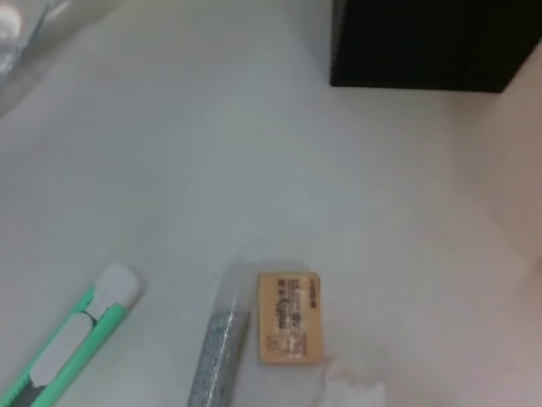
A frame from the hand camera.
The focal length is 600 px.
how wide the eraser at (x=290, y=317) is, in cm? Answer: 2.2
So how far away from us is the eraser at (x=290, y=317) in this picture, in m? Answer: 0.211
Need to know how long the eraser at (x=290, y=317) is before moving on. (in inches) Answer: 1.3
